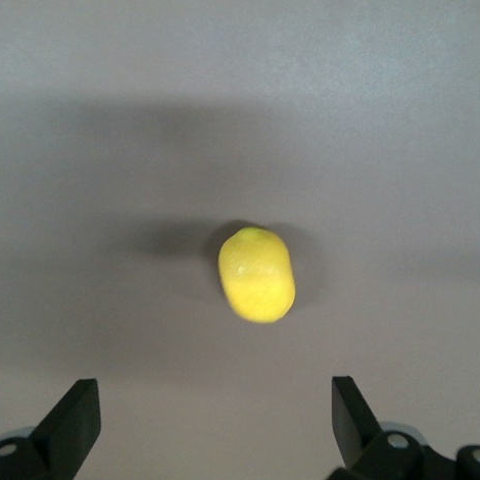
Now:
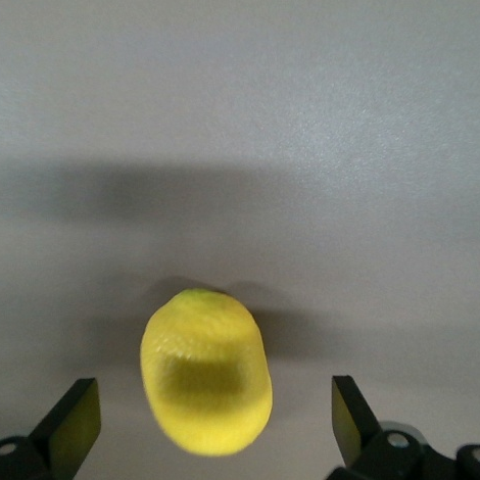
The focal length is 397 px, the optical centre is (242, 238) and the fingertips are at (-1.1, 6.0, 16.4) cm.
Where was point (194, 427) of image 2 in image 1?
[252, 304]
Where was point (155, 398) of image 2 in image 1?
[230, 288]
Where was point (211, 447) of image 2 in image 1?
[261, 316]
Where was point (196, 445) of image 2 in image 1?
[253, 314]
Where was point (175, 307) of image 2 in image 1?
[239, 238]
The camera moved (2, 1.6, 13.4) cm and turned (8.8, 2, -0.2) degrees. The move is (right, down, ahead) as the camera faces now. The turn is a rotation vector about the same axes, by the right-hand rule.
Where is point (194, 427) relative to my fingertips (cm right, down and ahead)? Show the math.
In image 1: (252, 304)
Lens distortion: small
Corrected for the turn = (252, 304) rotated by (-8.8, -2, 0.2) degrees = (238, 369)
Disparity in y = 369 − 427 = -58 px
Pixels from centre = 369 − 238 = 131 px
Depth = (focal length × move down − pixels from centre × move ahead) ÷ disparity = (397 × 1.6 − 131 × 13.4) ÷ (-58) = (635.2 − 1755.4) ÷ (-58) = -1120.2 ÷ (-58) = 19.3 cm
Right of the camera = (x − centre x) × depth ÷ focal length = (194 − 242) × 19.3 ÷ 397 = -2.3 cm
Down from the camera = (y − centre y) × depth ÷ focal length = (427 − 238) × 19.3 ÷ 397 = 9.2 cm
Offset = (right, down, depth) − fingertips = (-2.3, 9.2, 19.3) − (-1.1, 6.0, 16.4) = (-1.2, 3.2, 2.9) cm
If I closed now, would that point be between the fingertips? no
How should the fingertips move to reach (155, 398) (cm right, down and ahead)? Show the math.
In image 1: (230, 288)
Lens distortion: small
Corrected for the turn = (230, 288) rotated by (-8.8, -2, 0.2) degrees = (215, 352)
Disparity in x = 215 − 155 = 60 px
Pixels from centre = 215 − 242 = -27 px
Depth = (focal length × move right − pixels from centre × move ahead) ÷ disparity = (397 × 2 − (-27) × 13.4) ÷ 60 = (794 − (-361.8)) ÷ 60 = 1155.8 ÷ 60 = 19.3 cm
Right of the camera = (x − centre x) × depth ÷ focal length = (155 − 242) × 19.3 ÷ 397 = -4.2 cm
Down from the camera = (y − centre y) × depth ÷ focal length = (398 − 238) × 19.3 ÷ 397 = 7.8 cm
Offset = (right, down, depth) − fingertips = (-4.2, 7.8, 19.3) − (-1.1, 6.0, 16.4) = (-3.1, 1.8, 2.9) cm
If I closed now, would that point be between the fingertips? no
